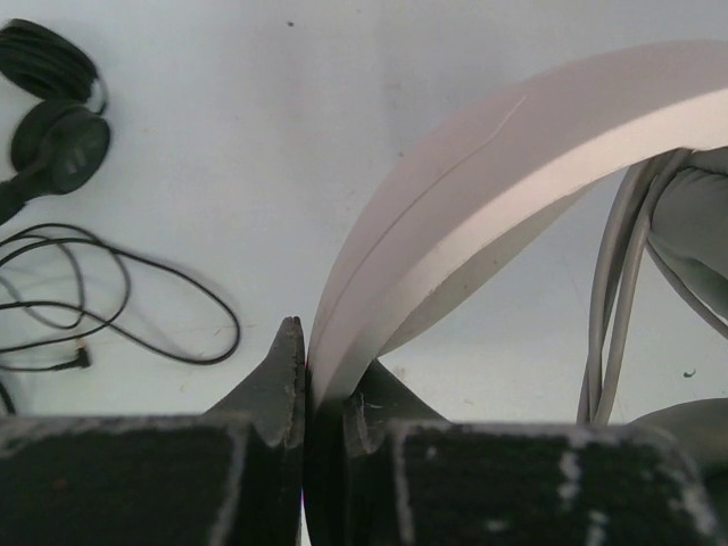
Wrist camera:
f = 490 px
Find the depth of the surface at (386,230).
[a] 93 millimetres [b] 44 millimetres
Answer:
a
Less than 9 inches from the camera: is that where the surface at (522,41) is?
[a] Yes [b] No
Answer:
b
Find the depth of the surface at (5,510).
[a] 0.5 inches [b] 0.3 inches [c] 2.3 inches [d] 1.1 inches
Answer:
d
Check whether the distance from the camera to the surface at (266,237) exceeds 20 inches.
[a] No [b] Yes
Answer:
a
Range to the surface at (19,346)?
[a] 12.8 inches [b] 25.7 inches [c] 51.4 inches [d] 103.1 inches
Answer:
a
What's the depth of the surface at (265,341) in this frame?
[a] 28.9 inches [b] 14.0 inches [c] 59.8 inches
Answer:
b
